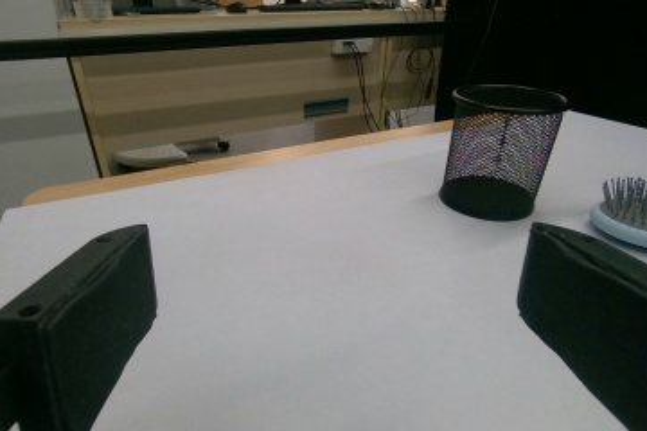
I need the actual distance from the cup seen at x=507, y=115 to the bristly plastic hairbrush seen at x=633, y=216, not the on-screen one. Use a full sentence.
The distance of the cup seen at x=507, y=115 from the bristly plastic hairbrush seen at x=633, y=216 is about 13.2 centimeters.

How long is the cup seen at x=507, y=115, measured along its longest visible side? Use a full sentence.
At full length, the cup seen at x=507, y=115 measures close to 12.4 centimeters.

